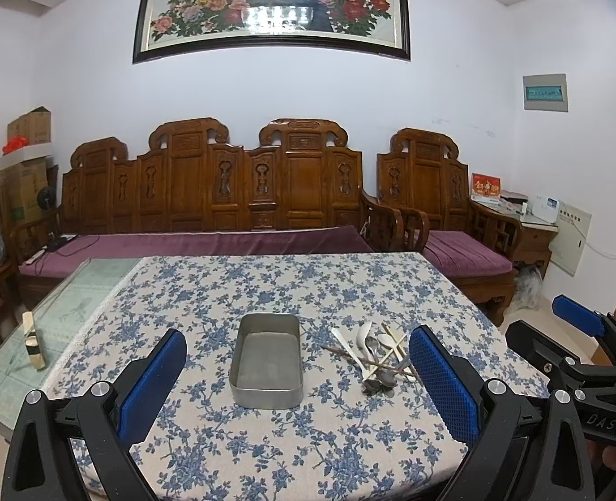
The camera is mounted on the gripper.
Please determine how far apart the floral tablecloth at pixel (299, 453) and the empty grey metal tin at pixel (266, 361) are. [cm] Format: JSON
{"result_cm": 21.3}
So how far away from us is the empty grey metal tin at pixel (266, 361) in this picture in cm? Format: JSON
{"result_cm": 51.3}
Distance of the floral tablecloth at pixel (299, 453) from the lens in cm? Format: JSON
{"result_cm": 33.0}
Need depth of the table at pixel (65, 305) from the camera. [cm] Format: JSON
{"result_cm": 58.4}
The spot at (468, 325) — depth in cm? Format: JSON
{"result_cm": 61.8}
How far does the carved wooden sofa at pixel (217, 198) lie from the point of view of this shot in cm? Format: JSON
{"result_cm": 154.3}
